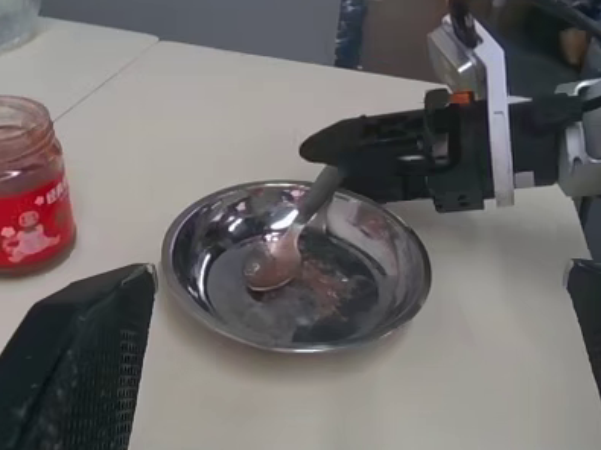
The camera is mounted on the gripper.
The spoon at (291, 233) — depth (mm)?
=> Looks like 345 millimetres.
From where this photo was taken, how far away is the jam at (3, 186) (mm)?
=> About 278 millimetres from the camera.
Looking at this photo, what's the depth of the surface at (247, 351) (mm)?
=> 283 millimetres, roughly.
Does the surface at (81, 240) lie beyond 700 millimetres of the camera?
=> No.
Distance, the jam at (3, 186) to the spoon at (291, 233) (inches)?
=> Approximately 5.9 inches.
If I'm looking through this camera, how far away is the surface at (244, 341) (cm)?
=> It's roughly 26.5 centimetres from the lens.
